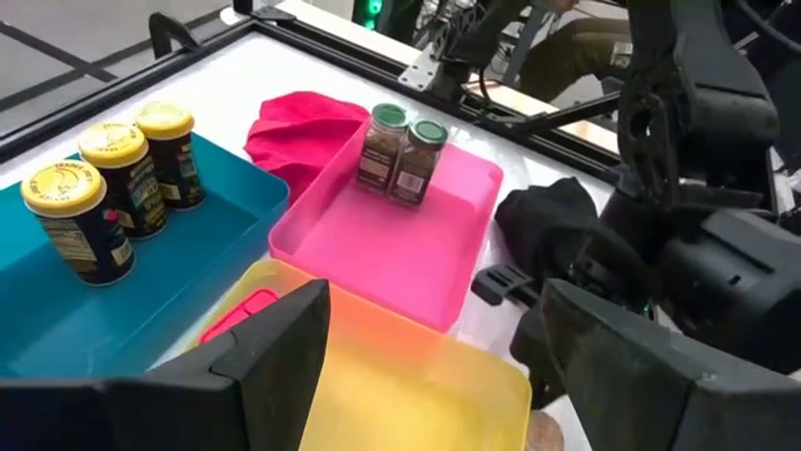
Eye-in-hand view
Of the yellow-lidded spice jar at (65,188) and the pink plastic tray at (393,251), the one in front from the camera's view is the yellow-lidded spice jar.
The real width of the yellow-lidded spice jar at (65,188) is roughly 5.5 cm.
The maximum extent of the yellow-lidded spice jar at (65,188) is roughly 11.4 cm.
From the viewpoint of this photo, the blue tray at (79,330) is 34.1 cm away.
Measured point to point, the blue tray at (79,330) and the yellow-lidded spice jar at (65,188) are 12.6 cm apart.
